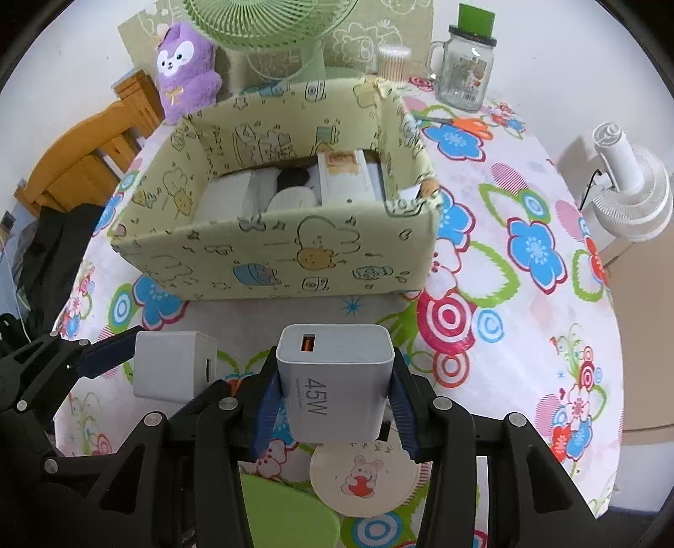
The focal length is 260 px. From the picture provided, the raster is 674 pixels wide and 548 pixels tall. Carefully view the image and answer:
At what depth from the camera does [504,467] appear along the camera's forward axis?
0.164 feet

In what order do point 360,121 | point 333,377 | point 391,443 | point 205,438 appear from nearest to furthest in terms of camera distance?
point 205,438, point 333,377, point 391,443, point 360,121

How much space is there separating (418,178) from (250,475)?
0.720ft

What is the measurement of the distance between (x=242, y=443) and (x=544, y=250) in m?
0.29

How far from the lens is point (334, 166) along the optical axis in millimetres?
213

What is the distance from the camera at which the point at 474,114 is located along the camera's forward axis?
296 mm

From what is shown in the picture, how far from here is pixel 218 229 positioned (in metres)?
0.11

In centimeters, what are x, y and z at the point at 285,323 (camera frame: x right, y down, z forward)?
(-3.7, 2.6, 19.2)

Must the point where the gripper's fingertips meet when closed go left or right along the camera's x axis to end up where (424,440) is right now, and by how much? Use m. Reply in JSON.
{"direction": "right", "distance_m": 0.025}

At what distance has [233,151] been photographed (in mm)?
216

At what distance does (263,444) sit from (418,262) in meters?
0.12

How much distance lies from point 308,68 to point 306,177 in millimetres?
225

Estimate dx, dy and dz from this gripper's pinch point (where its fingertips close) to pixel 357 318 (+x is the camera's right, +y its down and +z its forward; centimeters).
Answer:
(1.5, -1.4, 6.0)

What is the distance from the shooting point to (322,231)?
0.370 ft

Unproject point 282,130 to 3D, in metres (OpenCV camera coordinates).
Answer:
(-0.048, -0.144, 0.203)

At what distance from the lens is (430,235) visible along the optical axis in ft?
0.38

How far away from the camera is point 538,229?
0.680ft

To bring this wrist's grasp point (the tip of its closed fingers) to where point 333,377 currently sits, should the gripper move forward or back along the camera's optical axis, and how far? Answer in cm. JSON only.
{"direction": "back", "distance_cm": 3.4}

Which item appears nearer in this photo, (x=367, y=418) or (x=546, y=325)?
(x=367, y=418)

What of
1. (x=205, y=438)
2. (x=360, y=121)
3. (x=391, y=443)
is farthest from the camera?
(x=360, y=121)

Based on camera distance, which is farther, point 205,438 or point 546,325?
point 546,325

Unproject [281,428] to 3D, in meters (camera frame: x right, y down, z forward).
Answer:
(-0.038, 0.099, 0.161)

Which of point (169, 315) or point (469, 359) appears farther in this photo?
point (169, 315)

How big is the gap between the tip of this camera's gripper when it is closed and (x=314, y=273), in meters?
0.05

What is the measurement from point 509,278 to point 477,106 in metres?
0.29

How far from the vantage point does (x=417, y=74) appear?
1.150ft

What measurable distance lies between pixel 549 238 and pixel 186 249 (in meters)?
0.32
